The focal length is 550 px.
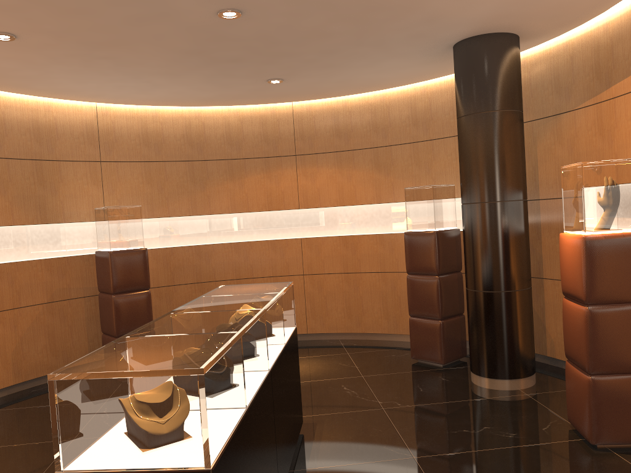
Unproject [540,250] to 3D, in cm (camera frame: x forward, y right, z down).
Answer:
(578, 237, 15)

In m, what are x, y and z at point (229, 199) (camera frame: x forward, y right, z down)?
(7.55, -1.19, -0.51)

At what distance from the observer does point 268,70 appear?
577cm

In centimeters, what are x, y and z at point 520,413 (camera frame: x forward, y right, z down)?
(454, 170, 147)

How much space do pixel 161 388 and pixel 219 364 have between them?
27 cm

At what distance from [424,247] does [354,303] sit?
182 cm

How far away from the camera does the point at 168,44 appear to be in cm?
474

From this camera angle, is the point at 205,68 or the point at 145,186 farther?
the point at 145,186

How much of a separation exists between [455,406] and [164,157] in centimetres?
482

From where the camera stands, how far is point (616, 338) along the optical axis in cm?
373

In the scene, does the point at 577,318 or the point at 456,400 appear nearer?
the point at 577,318

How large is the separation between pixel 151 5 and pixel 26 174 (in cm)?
330

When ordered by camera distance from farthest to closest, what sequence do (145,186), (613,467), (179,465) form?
(145,186)
(613,467)
(179,465)

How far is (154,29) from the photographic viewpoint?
434 centimetres

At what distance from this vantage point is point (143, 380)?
2.01 meters

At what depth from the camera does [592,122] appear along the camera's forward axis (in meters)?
5.01

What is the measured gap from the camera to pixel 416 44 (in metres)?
5.20

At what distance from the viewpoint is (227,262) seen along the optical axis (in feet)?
24.8

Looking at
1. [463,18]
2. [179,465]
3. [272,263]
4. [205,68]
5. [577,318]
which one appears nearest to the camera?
[179,465]

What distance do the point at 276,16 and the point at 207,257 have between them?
4.01 meters

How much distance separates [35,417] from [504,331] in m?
4.52

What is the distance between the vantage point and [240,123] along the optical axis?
7.54m

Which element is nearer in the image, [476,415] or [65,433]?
[65,433]
